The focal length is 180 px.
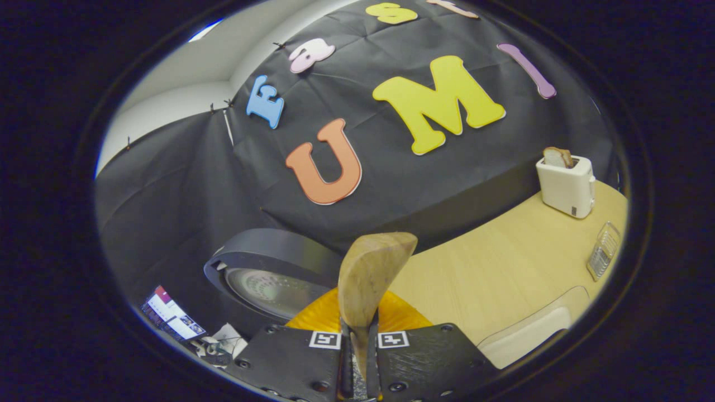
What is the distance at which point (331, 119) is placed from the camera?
571 millimetres

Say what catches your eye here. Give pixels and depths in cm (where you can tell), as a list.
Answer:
- white toaster (567, 184)
- spoon (368, 279): 8.4 cm
- clear ribbed holder (600, 256)
- lid (268, 274)

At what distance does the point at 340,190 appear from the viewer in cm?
67.6

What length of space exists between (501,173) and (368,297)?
63.0cm

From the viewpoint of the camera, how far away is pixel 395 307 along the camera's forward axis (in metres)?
0.10

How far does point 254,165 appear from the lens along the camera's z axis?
0.77m

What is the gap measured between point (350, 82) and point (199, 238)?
1083 mm

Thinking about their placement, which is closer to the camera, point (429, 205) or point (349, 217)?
point (429, 205)

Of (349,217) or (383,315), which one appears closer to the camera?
(383,315)

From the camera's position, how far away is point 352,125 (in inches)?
22.00

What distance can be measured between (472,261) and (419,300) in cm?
20.0

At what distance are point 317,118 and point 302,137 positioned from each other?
110 mm

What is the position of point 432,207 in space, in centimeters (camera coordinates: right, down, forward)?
(26.3, -3.8, 58.4)

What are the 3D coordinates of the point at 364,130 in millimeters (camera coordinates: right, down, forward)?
(34, -329, 555)

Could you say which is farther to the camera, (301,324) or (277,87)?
(277,87)

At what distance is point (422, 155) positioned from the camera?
0.53 m

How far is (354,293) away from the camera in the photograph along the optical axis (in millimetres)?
84

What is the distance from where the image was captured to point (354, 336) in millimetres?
84
